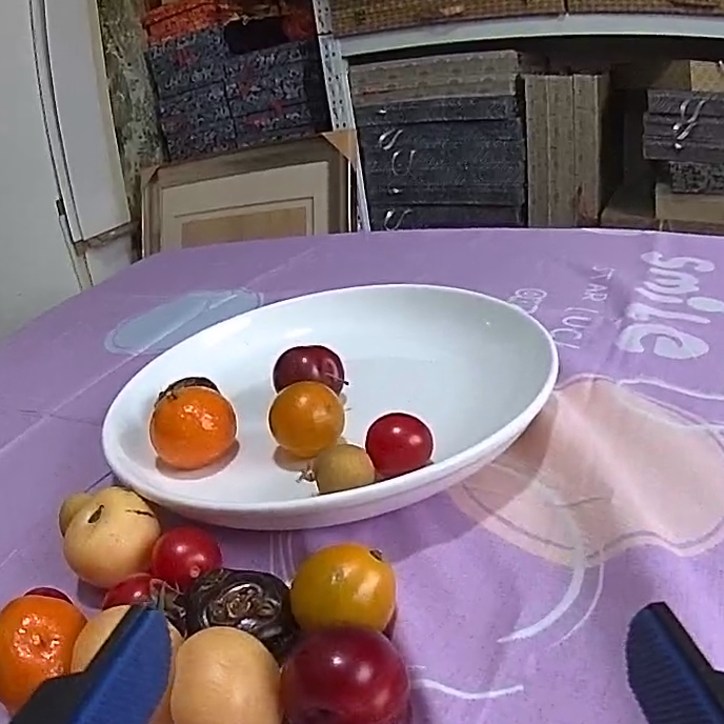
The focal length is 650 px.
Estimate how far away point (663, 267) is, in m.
0.55
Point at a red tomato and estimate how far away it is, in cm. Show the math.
Pixel: (401, 443)
Edge pixels: (369, 456), (429, 429)
Apparent size = √((429 − 369)² + (456 − 429)²) = 66 px
Physical size ≈ 3.0 cm
Distance from the camera = focal length × physical size / apparent size = 650 × 3.0 / 66 = 29.5 cm
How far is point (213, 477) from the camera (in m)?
0.33
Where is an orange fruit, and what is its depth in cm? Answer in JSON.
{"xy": [33, 632], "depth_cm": 20.0}
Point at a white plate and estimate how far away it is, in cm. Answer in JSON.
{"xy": [454, 358], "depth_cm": 40.9}
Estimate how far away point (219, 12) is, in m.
1.46
